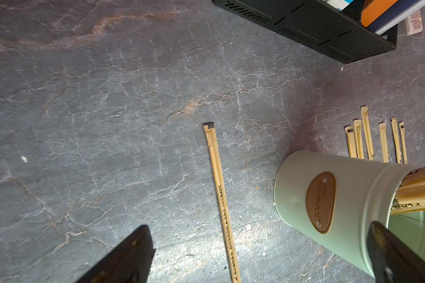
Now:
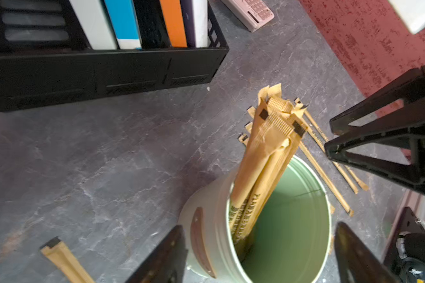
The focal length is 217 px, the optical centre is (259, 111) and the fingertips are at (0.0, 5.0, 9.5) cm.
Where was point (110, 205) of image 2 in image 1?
[247, 121]
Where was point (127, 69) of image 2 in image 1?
[313, 20]
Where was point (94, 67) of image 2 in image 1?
[298, 6]
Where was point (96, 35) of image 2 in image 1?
out of view
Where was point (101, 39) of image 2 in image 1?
out of view
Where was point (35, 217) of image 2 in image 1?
[206, 99]
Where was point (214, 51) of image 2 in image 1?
[384, 44]
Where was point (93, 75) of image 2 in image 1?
[290, 11]
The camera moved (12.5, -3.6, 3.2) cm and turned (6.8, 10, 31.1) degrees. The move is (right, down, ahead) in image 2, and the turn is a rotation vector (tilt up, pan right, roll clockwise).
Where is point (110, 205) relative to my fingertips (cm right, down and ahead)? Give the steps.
Same point in image 1: (247, 121)
Lens distortion: small
With the camera's turn undone = (247, 121) rotated by (-6.8, -10, -31.1) degrees = (224, 162)
Parallax in x = 224 − 110 = 114 px
Pixels from centre = 224 − 259 = -35 px
Depth = (focal length × move right − pixels from centre × move ahead) ÷ parallax = (217 × 12.5 − (-35) × 3.2) ÷ 114 = (2712.5 − (-112)) ÷ 114 = 2824.5 ÷ 114 = 24.8 cm
Right of the camera ≈ -17.1 cm
Down from the camera ≈ 10.1 cm
From the fingertips = (right, down, depth) − fingertips = (-17.1, 10.1, 24.8) − (0.0, 5.0, 9.5) = (-17.1, 5.1, 15.3) cm
Would closing now pinch that exact spot? no
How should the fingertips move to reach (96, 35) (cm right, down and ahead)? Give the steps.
Same point in image 1: out of view, so can't triangulate
Estimated depth ≈ 21.5 cm
Right of the camera ≈ -16.1 cm
Down from the camera ≈ -7.0 cm
From the fingertips = (right, down, depth) − fingertips = (-16.1, -7.0, 21.5) − (0.0, 5.0, 9.5) = (-16.1, -12.0, 12.0) cm
Would closing now pinch that exact spot? no
